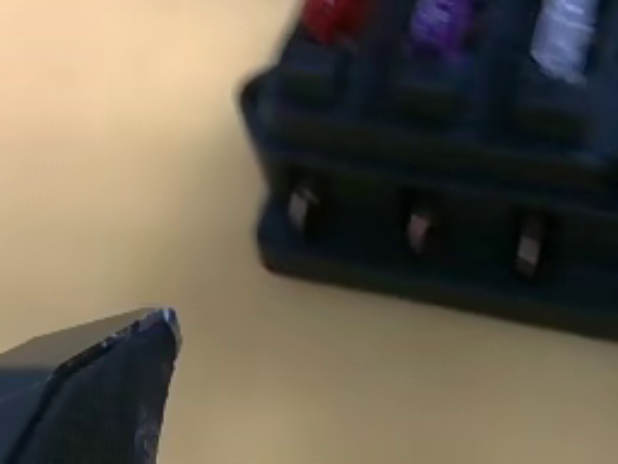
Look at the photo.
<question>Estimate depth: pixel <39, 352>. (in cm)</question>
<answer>The z-distance from the camera to pixel <39, 352> is 8.3 cm.</answer>
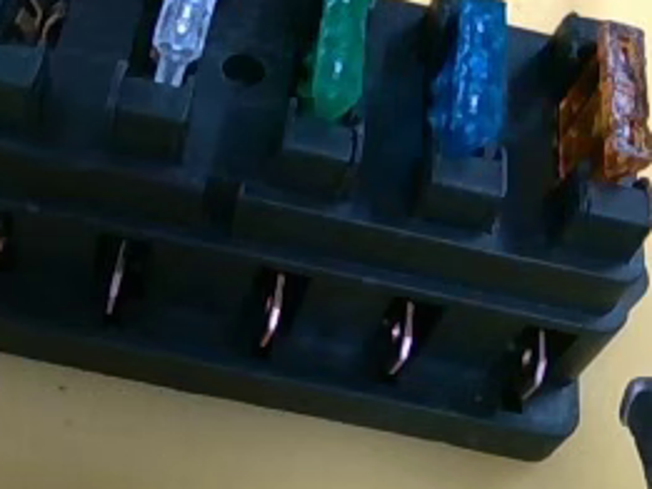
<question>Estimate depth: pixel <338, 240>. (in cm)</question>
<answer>The z-distance from the camera to pixel <338, 240> is 10.9 cm.</answer>
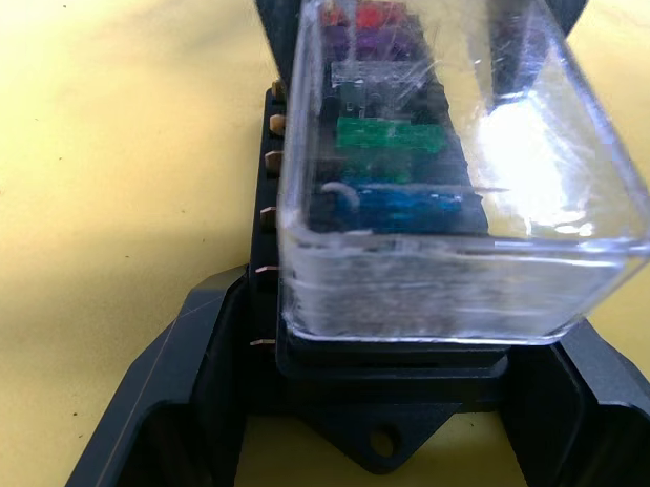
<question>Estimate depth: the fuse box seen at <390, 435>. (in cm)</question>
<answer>The z-distance from the camera to the fuse box seen at <390, 435> is 7.3 cm.</answer>
